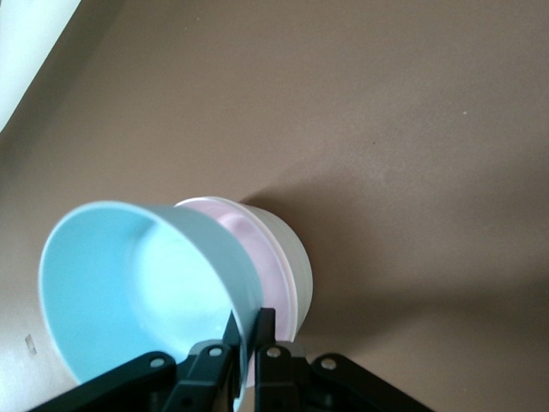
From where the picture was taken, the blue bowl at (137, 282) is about 18.6 cm away.
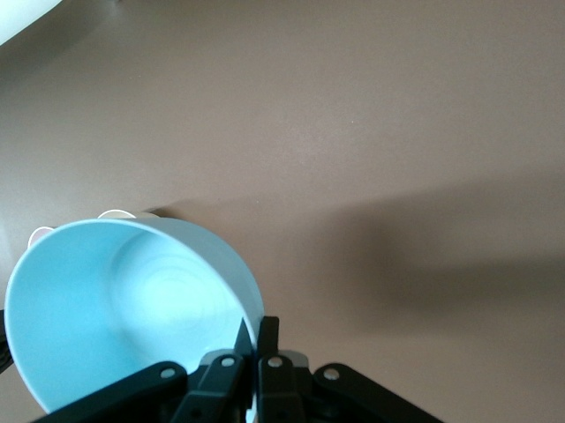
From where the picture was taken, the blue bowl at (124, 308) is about 18.3 cm away.
